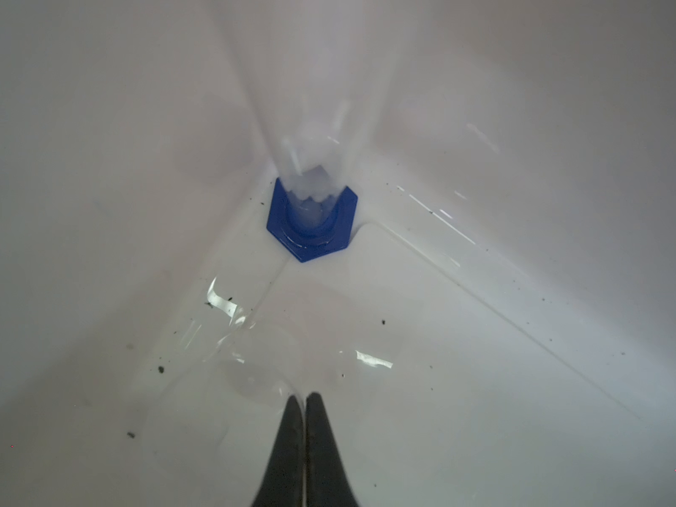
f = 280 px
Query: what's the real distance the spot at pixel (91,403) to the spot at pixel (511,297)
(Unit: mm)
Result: 211 millimeters
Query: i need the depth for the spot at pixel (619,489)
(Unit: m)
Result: 0.162 meters
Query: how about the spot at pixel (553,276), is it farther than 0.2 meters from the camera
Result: Nope
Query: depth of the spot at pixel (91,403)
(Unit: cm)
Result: 12.8 centimeters
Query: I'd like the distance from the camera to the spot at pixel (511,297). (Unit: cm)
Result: 14.6 centimeters
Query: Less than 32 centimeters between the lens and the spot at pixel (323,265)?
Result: Yep
